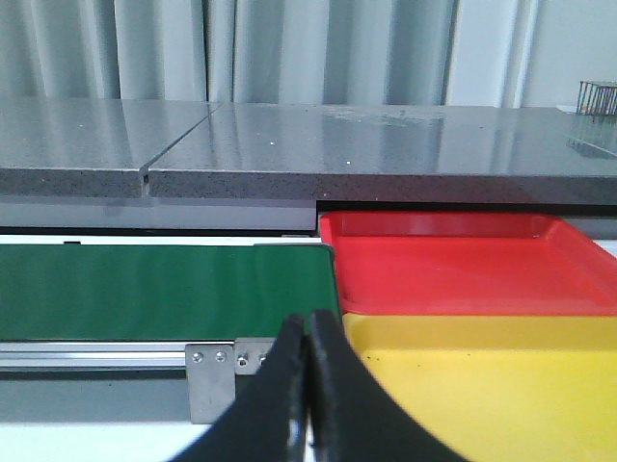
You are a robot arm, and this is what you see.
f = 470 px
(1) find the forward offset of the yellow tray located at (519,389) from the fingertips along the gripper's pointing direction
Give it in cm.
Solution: 21.1
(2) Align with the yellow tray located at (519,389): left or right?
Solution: right
